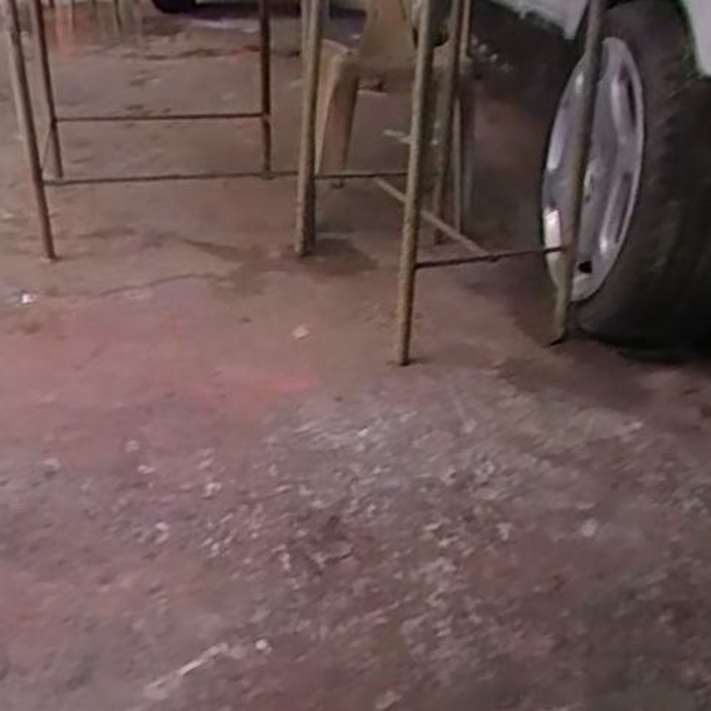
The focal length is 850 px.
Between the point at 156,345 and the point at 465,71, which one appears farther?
the point at 465,71

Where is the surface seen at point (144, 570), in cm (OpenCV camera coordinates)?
(-25.8, 26.4, 104.7)

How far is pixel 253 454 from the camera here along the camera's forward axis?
4.164 feet

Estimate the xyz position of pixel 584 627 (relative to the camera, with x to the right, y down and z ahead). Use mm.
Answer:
(281, 334, 1048)

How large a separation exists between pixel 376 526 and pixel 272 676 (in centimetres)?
27.0

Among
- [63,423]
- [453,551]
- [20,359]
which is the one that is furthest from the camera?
[20,359]

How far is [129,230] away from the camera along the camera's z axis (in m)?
2.122

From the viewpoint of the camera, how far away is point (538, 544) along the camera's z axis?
1.150 m

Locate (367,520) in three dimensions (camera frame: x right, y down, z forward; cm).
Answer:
(1.6, 22.4, 115.8)

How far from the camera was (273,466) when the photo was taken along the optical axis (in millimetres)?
1246

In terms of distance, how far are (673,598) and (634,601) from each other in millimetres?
47

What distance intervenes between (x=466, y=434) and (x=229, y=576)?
0.481m

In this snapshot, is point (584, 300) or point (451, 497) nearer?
point (451, 497)

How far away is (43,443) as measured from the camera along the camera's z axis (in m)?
1.310

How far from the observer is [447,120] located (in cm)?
192.6

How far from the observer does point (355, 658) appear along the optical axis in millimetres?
940

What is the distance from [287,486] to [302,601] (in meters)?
0.236

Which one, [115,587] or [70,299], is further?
[70,299]

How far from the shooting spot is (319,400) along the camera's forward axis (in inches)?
55.66

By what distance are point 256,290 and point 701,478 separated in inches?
37.84

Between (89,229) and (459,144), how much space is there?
3.050 ft

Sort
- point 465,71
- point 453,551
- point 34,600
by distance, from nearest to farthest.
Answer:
point 34,600 < point 453,551 < point 465,71

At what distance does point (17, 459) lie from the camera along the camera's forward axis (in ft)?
4.181
